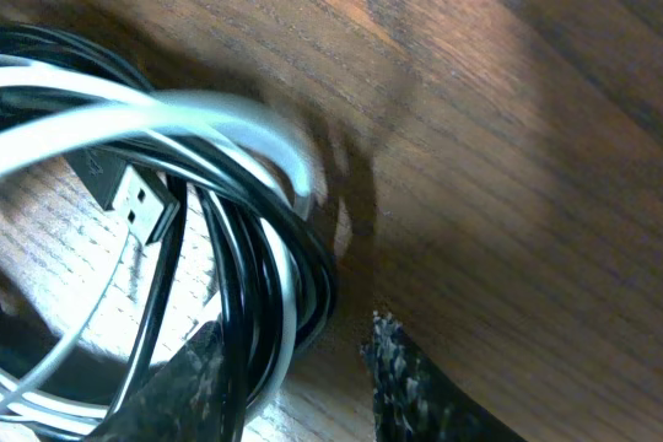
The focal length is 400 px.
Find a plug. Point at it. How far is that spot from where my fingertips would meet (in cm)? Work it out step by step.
Where the fingertips would meet: pixel (290, 365), depth ≈ 9.5 cm
Plug: pixel (145, 204), depth ≈ 9.1 cm
Forward = object depth - fingertip depth = 9.1 - 9.5 = -0.4 cm
Right of the fingertips ≈ -3.3 cm
Down from the fingertips ≈ -3.8 cm
Distance = sqrt(forward^2 + right^2 + down^2) = sqrt((-0.4)^2 + (-3.3)^2 + (-3.8)^2) = 5.0 cm
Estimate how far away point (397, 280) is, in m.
0.096
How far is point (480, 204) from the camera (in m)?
0.091
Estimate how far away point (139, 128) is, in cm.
8.5
